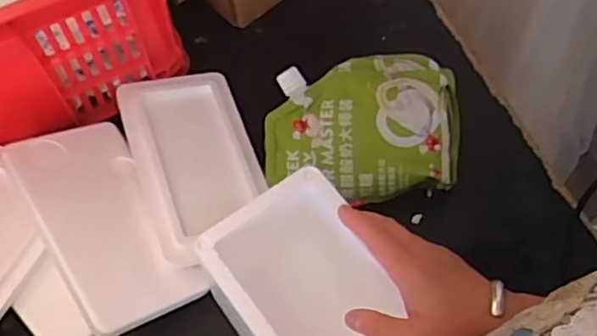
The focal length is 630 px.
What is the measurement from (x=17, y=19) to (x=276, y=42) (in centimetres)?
31.5

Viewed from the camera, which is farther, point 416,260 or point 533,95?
point 533,95

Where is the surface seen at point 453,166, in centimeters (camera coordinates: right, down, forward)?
(15.8, -0.1, 64.0)

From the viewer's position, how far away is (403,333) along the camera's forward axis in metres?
0.450

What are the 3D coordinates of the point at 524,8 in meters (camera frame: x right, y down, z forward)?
(0.297, -0.210, 0.826)

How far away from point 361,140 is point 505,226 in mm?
179

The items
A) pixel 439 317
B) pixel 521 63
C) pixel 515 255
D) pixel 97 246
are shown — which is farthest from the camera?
pixel 521 63

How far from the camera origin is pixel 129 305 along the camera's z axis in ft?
1.847

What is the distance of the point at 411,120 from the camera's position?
624 millimetres

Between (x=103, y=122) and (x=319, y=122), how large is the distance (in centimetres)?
23.5

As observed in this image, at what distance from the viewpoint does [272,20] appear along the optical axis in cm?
78.8

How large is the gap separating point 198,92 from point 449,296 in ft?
1.225

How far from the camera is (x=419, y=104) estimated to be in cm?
62.6

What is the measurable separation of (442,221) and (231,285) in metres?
0.269

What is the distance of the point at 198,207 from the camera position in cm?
62.1

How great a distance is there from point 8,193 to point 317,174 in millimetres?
318

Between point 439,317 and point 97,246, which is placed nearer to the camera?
point 439,317

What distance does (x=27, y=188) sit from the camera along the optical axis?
596mm

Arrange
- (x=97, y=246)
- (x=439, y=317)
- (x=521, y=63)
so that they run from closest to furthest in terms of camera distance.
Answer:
1. (x=439, y=317)
2. (x=97, y=246)
3. (x=521, y=63)

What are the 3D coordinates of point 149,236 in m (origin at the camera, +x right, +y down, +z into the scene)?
(-0.144, 0.066, 0.605)

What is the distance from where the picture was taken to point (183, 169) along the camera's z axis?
0.644 metres

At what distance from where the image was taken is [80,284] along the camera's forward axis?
0.556 m
